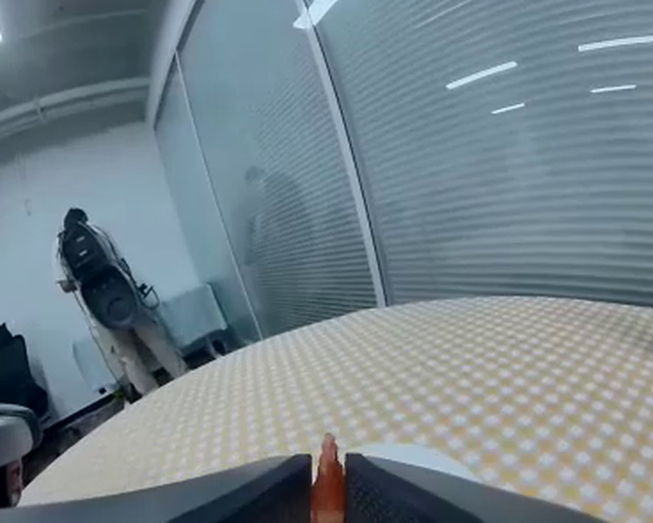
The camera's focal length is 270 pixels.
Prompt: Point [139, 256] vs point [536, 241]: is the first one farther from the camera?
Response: yes

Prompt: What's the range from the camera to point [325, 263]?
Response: Its depth is about 0.989 metres.

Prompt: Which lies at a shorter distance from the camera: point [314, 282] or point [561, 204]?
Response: The nearer one is point [561, 204].

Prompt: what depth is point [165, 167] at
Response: Roughly 2.274 metres from the viewpoint.

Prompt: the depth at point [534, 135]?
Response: 0.429 metres from the camera.

